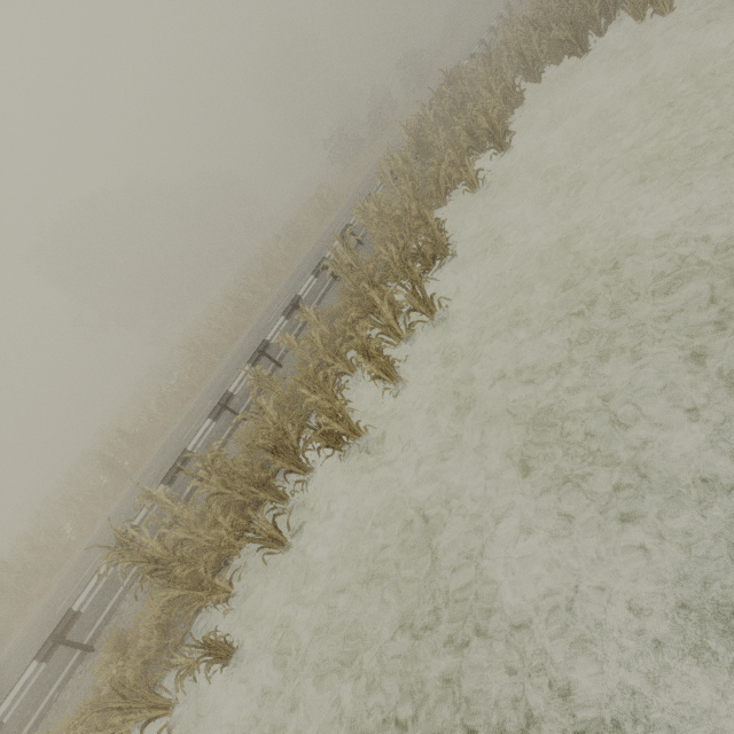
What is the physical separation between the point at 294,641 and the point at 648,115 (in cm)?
1225

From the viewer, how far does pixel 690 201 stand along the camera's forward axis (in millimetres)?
5664

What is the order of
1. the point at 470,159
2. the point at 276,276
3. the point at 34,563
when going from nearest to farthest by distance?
the point at 470,159, the point at 34,563, the point at 276,276

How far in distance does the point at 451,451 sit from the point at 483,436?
1.88ft

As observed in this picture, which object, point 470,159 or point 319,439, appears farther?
point 470,159

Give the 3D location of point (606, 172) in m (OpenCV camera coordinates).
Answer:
(5.00, -4.07, 7.68)

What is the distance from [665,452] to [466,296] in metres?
5.29

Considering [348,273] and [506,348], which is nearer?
[506,348]

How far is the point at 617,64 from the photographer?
10.1m

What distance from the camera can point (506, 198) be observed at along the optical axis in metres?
10.1

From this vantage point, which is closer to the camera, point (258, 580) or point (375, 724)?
point (375, 724)

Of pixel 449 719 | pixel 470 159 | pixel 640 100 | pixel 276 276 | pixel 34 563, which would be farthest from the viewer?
pixel 276 276

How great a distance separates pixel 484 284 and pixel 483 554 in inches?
223

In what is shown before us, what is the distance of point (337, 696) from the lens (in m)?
4.60

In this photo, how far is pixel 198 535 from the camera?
283 inches

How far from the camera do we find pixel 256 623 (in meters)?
6.42

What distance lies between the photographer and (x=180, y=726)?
19.6 ft

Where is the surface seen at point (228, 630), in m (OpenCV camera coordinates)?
(-2.50, 4.76, 6.64)
